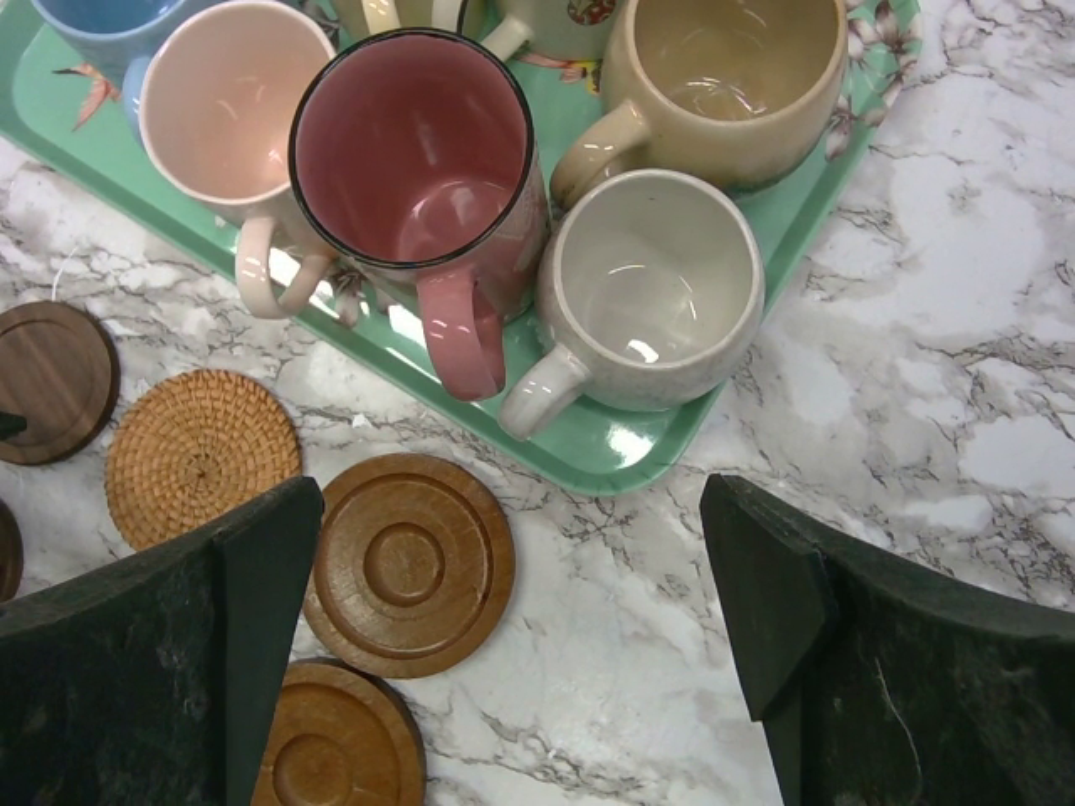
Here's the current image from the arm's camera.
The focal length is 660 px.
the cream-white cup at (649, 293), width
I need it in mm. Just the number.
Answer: 83
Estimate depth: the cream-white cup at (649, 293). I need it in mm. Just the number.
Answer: 326
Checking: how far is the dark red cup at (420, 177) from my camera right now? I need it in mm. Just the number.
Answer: 311
